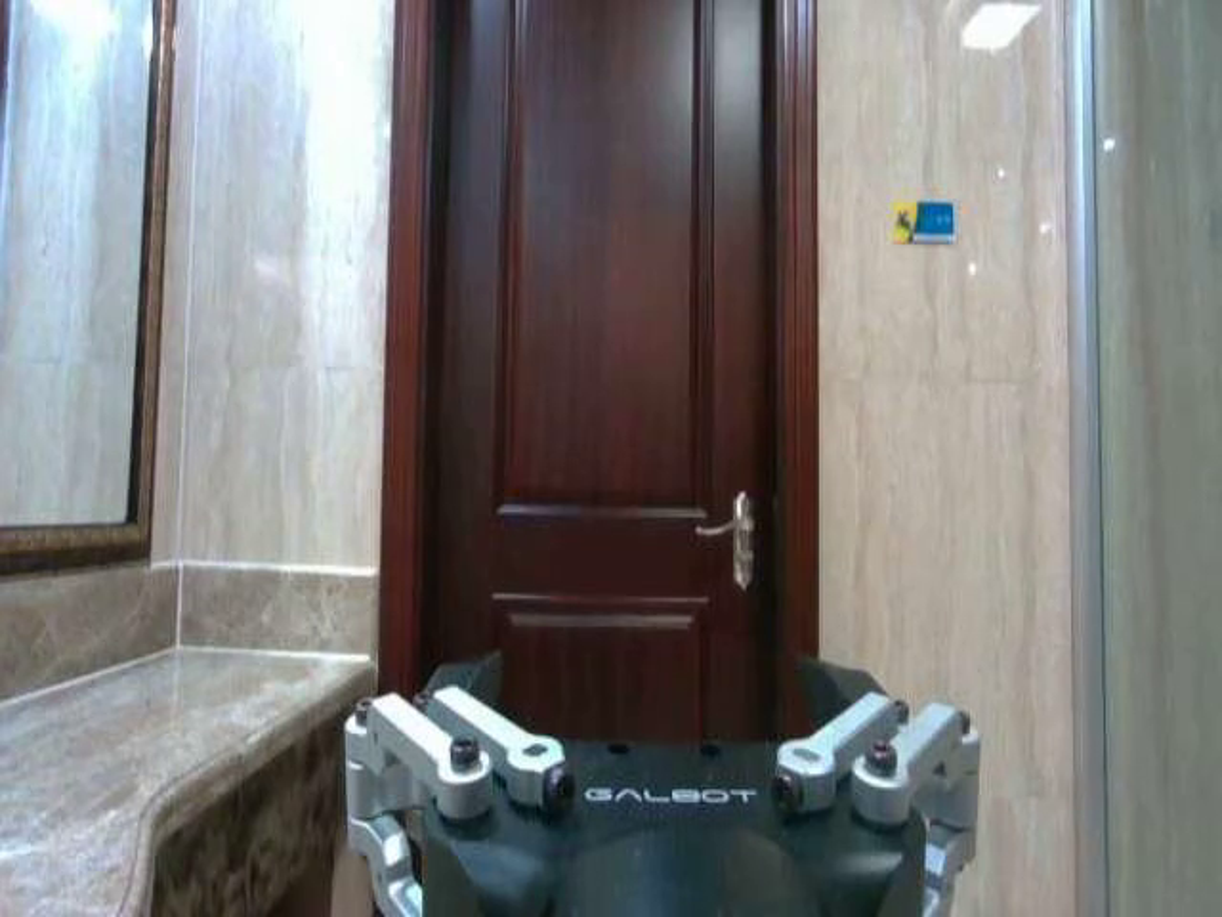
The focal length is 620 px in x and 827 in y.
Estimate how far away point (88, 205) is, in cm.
112.8
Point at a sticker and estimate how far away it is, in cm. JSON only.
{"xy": [923, 220], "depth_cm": 121.3}
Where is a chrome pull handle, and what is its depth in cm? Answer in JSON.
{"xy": [739, 526], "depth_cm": 124.4}
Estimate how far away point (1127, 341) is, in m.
1.202
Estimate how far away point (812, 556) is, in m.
1.144
